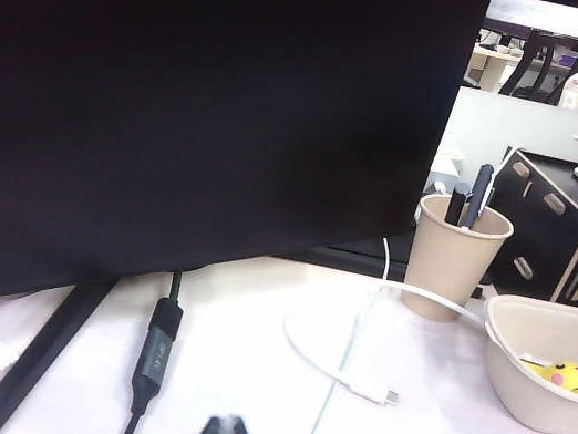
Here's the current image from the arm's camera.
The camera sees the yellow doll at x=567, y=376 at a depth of 36.0 centimetres.
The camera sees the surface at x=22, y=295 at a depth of 35.6 centimetres.
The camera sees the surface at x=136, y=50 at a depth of 26.4 centimetres.
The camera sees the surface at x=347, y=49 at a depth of 33.2 centimetres.
